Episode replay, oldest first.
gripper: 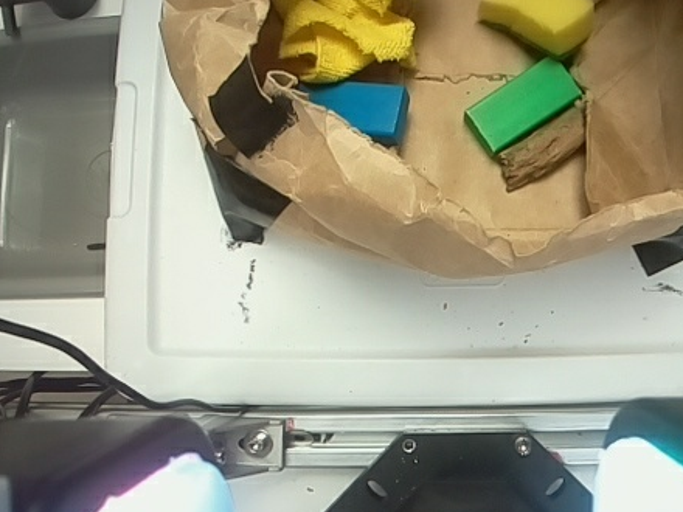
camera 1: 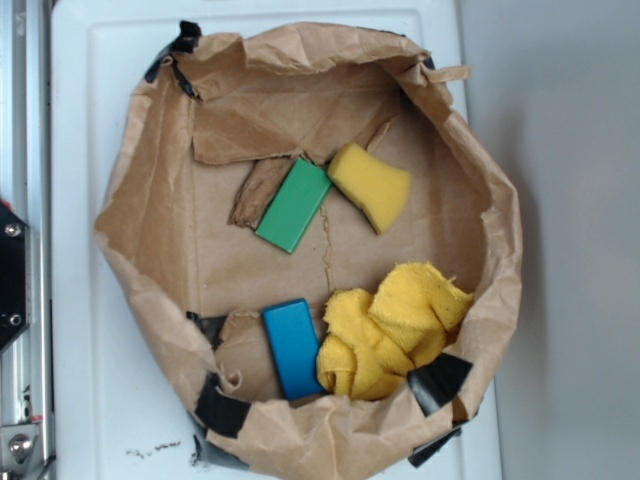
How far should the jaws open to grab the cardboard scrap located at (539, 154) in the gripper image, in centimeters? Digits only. 2.5
